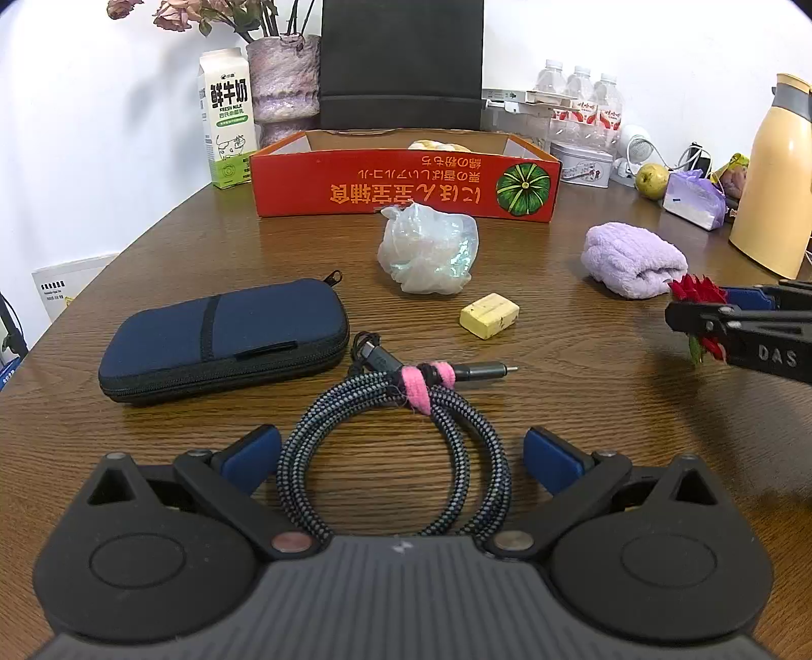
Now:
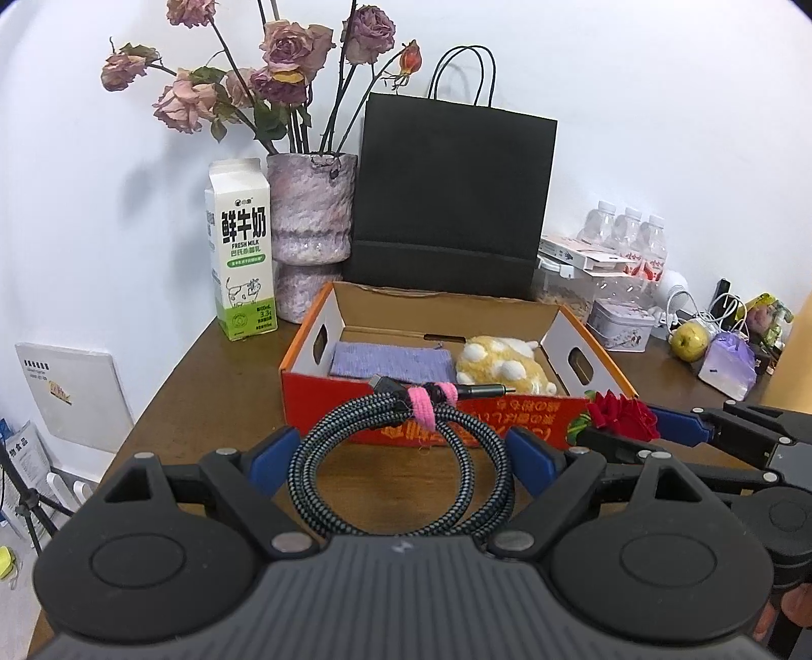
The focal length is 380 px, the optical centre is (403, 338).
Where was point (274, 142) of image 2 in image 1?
[250, 33]
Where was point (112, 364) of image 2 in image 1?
hidden
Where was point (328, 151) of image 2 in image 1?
[294, 32]
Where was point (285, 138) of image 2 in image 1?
[259, 28]
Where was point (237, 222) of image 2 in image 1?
[223, 91]
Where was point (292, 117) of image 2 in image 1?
[263, 12]
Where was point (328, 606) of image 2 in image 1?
on the gripper
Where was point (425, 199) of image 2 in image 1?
[377, 58]
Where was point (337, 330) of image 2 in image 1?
hidden
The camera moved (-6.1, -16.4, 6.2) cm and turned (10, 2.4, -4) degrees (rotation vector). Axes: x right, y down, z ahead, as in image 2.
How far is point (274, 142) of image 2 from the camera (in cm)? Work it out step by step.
In image 1: (250, 33)
Lens distortion: too large to triangulate
Depth ≈ 43.3 cm
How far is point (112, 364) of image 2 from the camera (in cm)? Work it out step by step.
In image 1: hidden, so can't triangulate
Depth ≈ 66.7 cm
